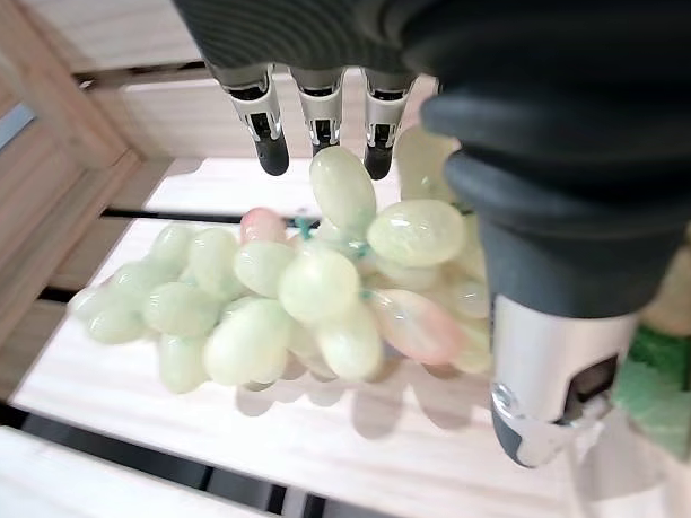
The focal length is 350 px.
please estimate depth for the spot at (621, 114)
4.1 cm.

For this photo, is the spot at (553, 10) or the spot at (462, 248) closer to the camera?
The spot at (553, 10).

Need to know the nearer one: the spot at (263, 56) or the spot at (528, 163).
The spot at (528, 163).

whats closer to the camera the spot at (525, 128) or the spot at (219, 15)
The spot at (525, 128).

